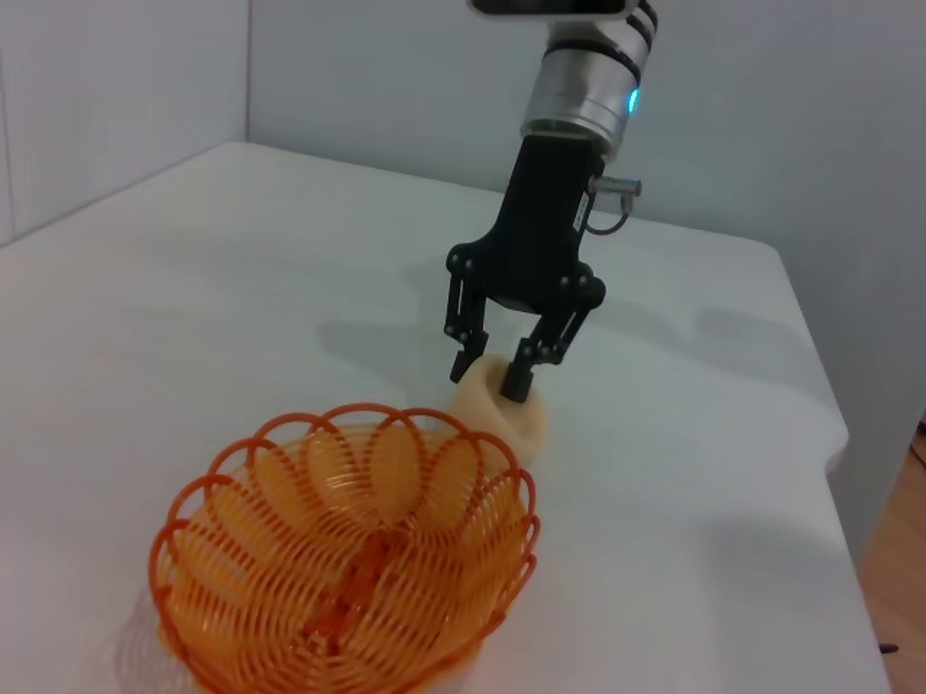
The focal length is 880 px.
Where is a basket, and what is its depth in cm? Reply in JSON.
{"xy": [347, 568], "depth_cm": 36.2}
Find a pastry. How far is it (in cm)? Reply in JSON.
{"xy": [505, 417], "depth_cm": 45.5}
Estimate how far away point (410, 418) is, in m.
0.417
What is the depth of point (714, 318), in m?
0.701
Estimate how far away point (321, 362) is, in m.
0.544
